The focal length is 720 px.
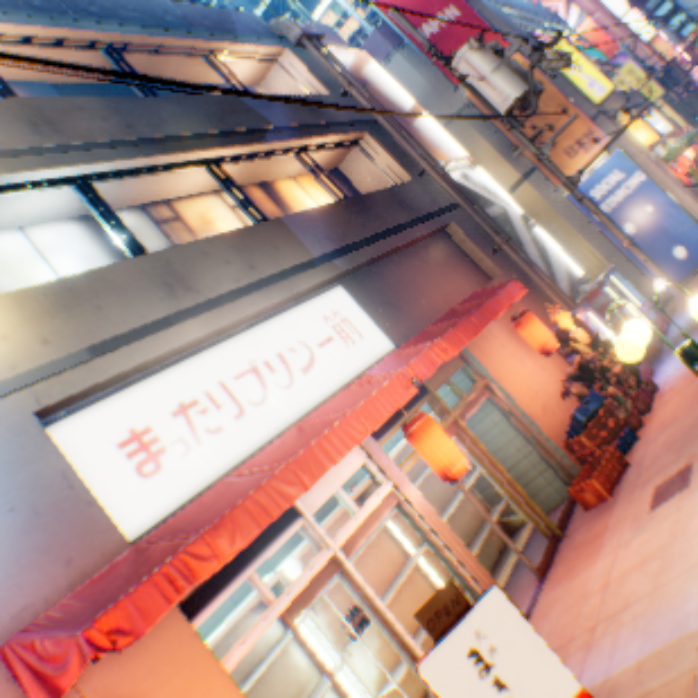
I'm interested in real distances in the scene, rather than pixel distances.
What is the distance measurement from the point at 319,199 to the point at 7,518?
10.3 m

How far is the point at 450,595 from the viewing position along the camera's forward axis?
18.5 feet

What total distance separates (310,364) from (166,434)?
276 cm

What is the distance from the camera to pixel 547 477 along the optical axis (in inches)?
519

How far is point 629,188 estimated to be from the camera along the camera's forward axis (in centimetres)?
2193

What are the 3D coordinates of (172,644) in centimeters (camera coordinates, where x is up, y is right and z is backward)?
(-246, -149, -682)

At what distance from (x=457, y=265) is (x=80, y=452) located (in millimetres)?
10034

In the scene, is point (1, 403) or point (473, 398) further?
point (473, 398)

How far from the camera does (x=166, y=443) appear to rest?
326 inches

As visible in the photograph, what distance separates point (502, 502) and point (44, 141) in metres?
9.57

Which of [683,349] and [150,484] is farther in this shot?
[150,484]

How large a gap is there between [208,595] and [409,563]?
4456 millimetres

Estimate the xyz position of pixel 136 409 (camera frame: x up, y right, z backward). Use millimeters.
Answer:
(-595, -2321, -8309)

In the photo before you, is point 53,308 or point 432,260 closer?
point 53,308

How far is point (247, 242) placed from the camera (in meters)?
11.0

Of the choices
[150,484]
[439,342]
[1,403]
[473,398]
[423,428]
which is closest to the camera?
[1,403]

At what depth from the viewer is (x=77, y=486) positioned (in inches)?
280

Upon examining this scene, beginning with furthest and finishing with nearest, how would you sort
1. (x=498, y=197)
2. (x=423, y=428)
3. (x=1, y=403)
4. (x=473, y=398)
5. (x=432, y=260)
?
(x=498, y=197), (x=432, y=260), (x=473, y=398), (x=423, y=428), (x=1, y=403)

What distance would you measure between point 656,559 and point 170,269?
22.2 feet

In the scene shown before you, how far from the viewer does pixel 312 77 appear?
16.9 m

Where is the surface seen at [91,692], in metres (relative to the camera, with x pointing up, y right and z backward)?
(-2.57, -1.97, -6.22)

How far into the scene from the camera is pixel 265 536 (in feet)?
27.2

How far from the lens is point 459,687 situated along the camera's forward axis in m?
5.49
